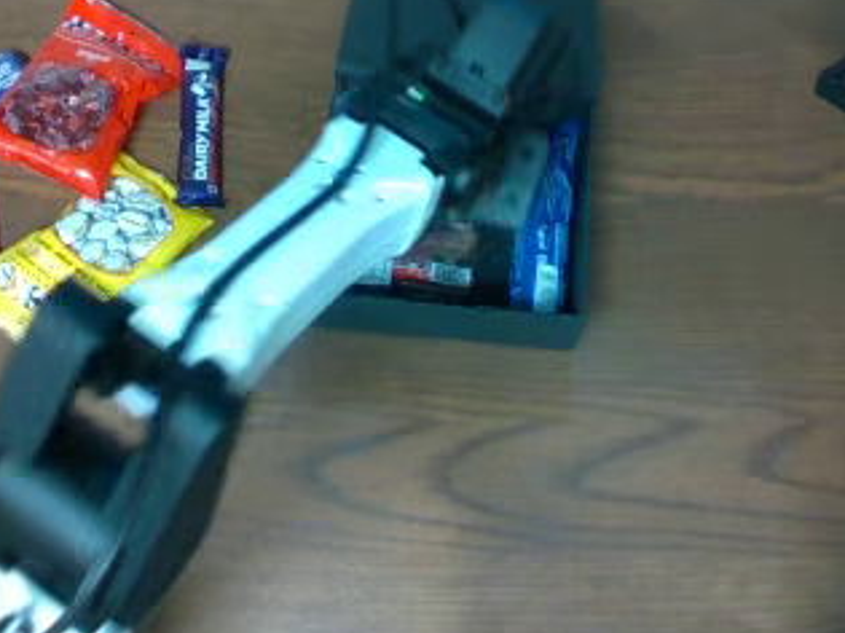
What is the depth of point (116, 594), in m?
0.49
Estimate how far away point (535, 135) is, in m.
0.79
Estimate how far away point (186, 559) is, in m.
0.53
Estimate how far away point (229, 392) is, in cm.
47.2
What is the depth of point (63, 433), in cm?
50.9
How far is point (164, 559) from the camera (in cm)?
49.9
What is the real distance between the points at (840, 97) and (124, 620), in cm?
53.6
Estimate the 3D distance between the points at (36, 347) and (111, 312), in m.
0.03
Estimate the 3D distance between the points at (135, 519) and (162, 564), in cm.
3.4
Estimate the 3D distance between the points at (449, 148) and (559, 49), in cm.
12.5
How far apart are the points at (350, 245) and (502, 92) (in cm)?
16.0
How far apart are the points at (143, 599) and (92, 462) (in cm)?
6.1
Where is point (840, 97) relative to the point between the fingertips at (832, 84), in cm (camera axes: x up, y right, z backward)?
-1.3, -0.4, 2.8
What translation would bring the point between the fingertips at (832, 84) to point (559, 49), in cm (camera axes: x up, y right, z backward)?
0.3, -19.1, 10.8
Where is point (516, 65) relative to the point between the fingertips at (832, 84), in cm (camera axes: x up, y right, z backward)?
-1.1, -21.8, 13.6
